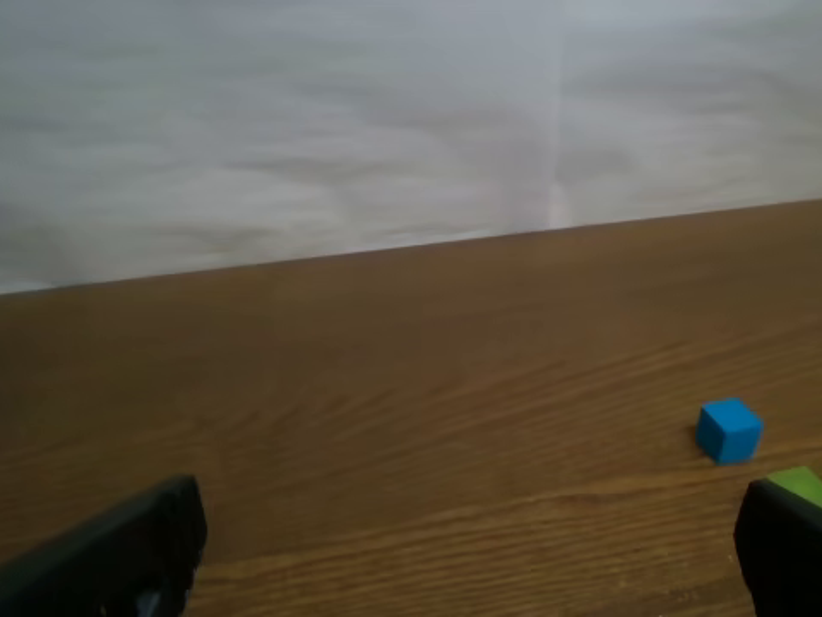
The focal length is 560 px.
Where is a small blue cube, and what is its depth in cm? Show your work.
Location: (728, 425)
Endpoints: (703, 406), (753, 455)
Size in the image = √((753 − 703)² + (455 − 406)²) = 70 px
Actual size ≈ 4.2 cm
Distance = focal length × actual size / size in the image = 560 × 4.2 / 70 = 33.6 cm
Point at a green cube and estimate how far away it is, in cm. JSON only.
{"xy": [797, 477], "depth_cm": 30.0}
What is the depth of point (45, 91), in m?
0.488
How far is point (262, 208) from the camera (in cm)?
59.0
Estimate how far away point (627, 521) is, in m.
0.307
